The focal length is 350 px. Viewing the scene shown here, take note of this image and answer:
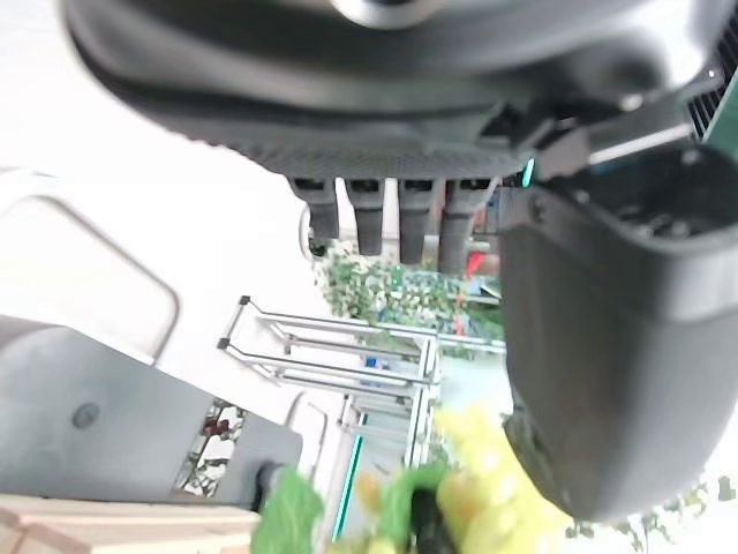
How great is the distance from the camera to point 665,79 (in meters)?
0.05

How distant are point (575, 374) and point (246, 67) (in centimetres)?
7.1

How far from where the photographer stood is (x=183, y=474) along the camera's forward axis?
1.555ft

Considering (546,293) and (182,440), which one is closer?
(546,293)

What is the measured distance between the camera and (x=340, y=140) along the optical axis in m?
0.06

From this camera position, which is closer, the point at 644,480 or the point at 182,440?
the point at 644,480

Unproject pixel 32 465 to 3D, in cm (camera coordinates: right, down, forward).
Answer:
(-30.8, 15.3, 30.1)

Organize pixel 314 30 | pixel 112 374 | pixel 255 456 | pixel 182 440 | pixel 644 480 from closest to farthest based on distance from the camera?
1. pixel 314 30
2. pixel 644 480
3. pixel 112 374
4. pixel 182 440
5. pixel 255 456

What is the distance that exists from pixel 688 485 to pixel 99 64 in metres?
0.12

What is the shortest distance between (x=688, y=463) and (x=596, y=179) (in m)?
0.05

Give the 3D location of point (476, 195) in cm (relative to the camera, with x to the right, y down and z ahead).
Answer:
(2.6, -2.8, 10.4)

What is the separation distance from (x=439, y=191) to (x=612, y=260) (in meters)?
0.06

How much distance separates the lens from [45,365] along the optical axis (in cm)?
30.8

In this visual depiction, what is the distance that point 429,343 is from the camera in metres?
1.14

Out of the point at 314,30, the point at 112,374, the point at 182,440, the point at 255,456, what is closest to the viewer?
the point at 314,30

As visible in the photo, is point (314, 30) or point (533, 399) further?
point (533, 399)

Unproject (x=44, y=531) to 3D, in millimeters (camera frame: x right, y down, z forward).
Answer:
(-232, 164, 232)

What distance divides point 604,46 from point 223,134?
0.06 metres

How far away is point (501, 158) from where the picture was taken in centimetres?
6.4

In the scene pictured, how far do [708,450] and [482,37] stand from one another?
0.257ft

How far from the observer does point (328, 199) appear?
11.6 cm

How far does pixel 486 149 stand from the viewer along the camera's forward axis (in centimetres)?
6.1

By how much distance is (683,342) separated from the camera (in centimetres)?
5.0
